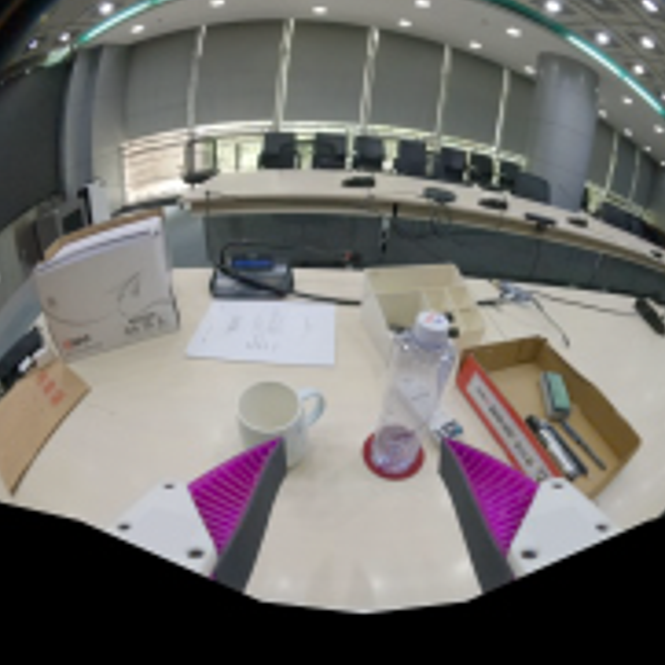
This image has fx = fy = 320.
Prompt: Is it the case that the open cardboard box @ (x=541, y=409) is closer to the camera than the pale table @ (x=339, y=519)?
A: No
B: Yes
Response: A

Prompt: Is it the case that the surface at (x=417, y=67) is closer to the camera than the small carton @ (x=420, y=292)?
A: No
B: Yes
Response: A

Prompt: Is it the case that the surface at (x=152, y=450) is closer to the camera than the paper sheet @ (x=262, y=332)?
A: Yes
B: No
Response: A

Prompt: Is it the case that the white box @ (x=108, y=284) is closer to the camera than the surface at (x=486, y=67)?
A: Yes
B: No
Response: A

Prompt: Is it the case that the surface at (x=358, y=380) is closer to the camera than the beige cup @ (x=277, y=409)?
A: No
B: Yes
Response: A

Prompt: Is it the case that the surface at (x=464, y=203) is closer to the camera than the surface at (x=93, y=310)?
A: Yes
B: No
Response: B

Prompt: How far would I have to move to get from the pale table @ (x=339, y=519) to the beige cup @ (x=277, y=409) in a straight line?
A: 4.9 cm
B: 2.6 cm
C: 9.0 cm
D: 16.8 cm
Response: D

